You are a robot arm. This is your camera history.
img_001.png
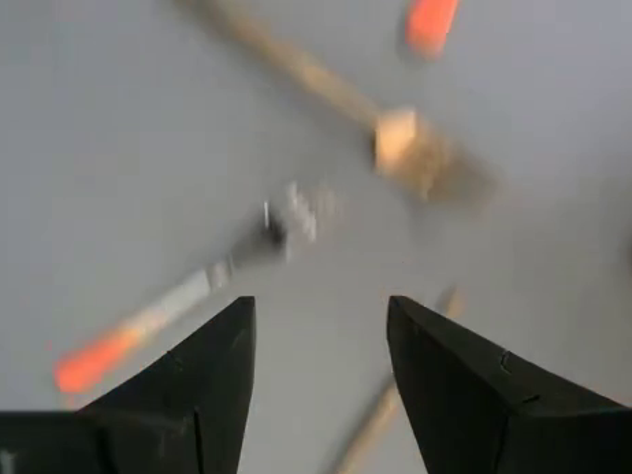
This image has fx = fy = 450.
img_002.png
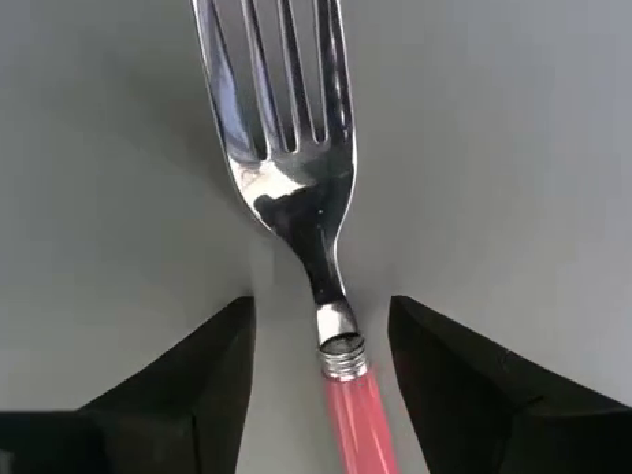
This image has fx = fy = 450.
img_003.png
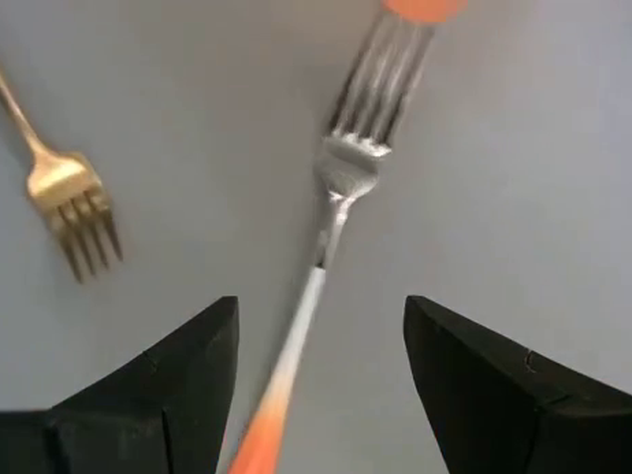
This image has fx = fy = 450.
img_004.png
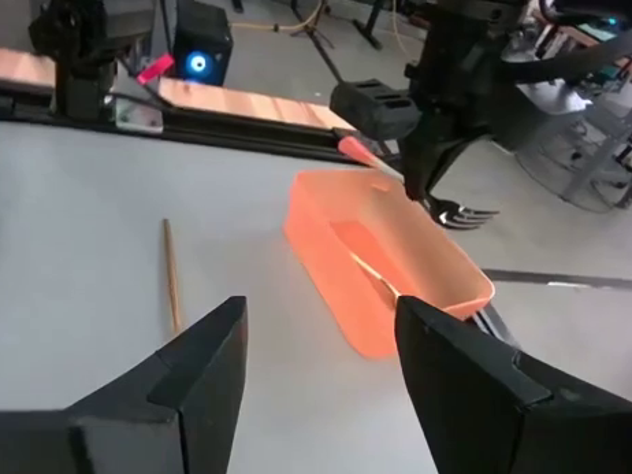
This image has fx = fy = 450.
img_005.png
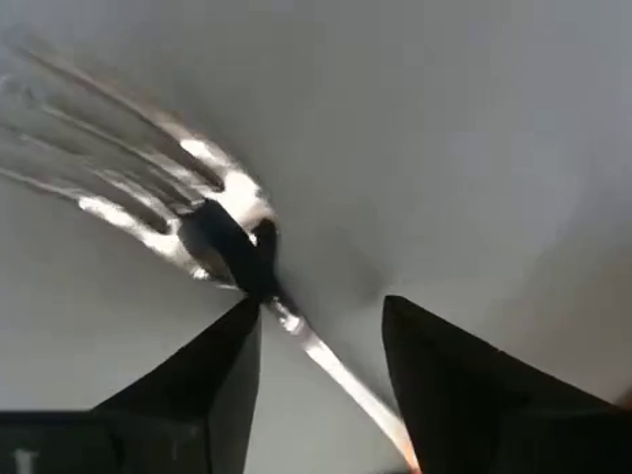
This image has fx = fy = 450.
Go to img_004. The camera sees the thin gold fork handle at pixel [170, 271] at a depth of 375 mm.
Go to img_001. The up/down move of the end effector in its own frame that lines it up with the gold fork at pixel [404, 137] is 27 mm up.
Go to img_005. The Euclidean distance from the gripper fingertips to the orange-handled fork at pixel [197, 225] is 41 mm.
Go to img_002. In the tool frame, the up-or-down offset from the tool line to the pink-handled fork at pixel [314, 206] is 30 mm up.
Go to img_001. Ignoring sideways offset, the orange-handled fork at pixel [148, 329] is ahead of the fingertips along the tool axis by 103 mm.
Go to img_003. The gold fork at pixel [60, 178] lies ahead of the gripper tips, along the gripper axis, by 68 mm.
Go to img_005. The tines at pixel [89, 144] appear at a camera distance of 81 mm.
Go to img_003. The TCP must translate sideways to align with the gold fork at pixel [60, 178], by 97 mm left.
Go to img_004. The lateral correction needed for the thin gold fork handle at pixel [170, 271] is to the left.
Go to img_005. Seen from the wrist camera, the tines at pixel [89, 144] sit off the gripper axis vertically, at 44 mm up.
